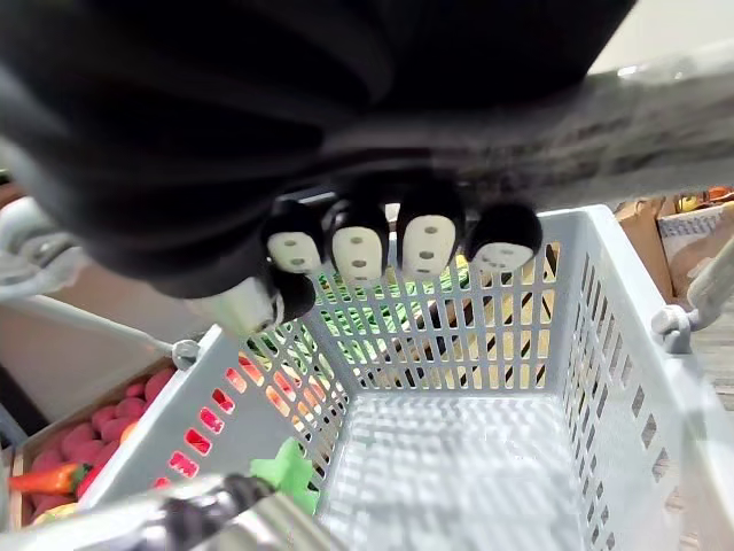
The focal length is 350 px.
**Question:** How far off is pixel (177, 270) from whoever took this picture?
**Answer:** about 7.1 cm

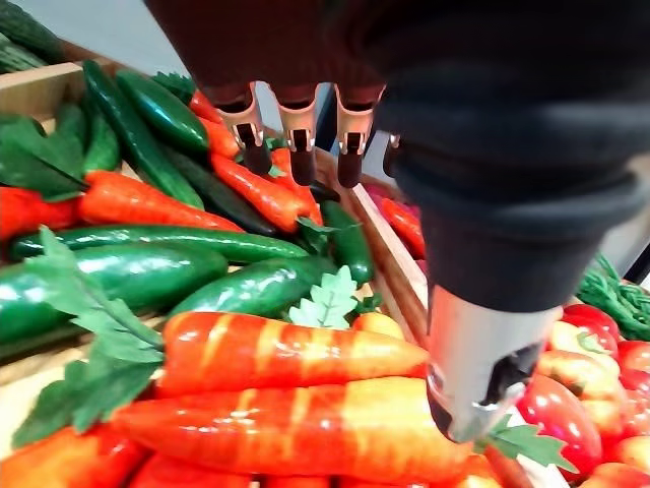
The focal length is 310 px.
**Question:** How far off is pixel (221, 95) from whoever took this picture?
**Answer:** about 11.3 cm

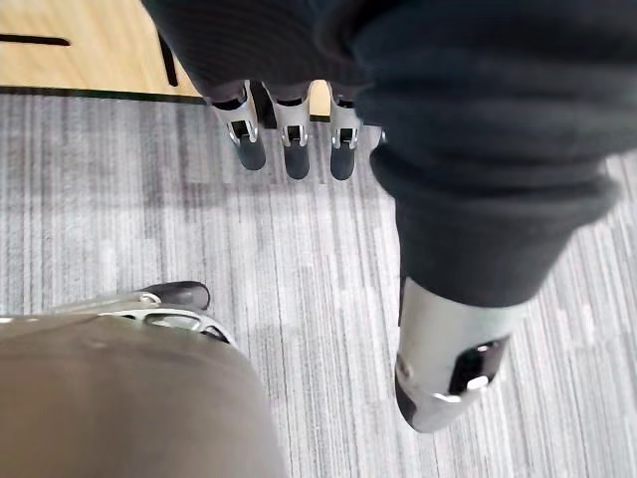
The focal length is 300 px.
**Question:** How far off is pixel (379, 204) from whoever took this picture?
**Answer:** about 70.1 cm

